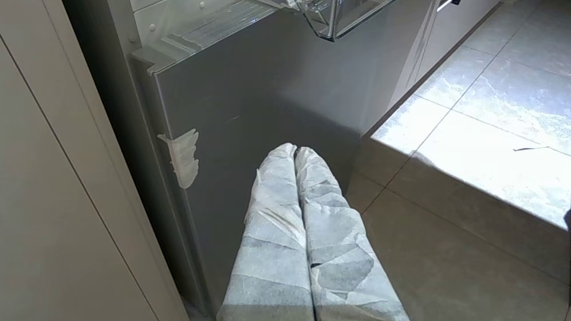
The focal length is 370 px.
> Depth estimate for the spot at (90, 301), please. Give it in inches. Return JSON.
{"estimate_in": 21.9}
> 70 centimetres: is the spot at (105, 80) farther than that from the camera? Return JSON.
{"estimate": false}
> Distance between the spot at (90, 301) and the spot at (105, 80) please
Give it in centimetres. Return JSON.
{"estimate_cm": 35.5}
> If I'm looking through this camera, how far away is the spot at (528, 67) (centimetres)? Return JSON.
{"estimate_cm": 186.3}
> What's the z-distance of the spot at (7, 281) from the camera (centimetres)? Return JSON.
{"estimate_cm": 41.7}
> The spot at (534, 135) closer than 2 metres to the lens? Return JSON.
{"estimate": true}
